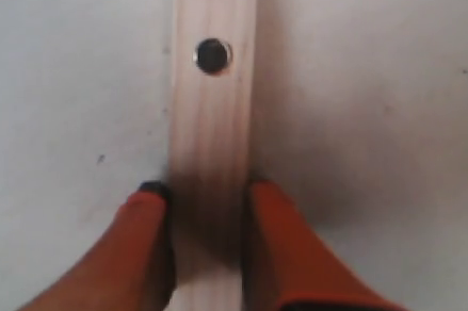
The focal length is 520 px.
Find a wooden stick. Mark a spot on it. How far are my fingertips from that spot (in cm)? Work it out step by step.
Where the fingertips would meet: pixel (209, 220), depth ≈ 12.0 cm
Wooden stick: pixel (214, 1), depth ≈ 10.5 cm
Ahead = object depth − fingertip depth = 10.5 − 12.0 = -1.5 cm
Right of the fingertips ≈ 0.1 cm
Down from the fingertips ≈ -4.8 cm
Distance = √(ahead² + right² + down²) = √((-1.5)² + 0.1² + (-4.8)²) = 5.0 cm
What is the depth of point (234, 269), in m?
0.081
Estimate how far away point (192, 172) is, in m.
0.111
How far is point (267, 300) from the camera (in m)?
0.073
